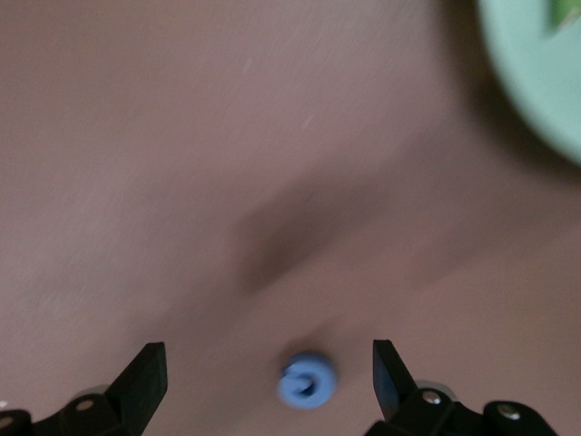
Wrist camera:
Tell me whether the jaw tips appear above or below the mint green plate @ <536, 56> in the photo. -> below
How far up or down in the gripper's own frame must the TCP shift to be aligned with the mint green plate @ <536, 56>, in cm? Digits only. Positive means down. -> -13.5
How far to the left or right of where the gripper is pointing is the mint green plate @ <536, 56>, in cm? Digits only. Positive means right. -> 12.4
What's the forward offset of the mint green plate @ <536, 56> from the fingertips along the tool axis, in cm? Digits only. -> 1.2
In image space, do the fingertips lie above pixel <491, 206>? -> no
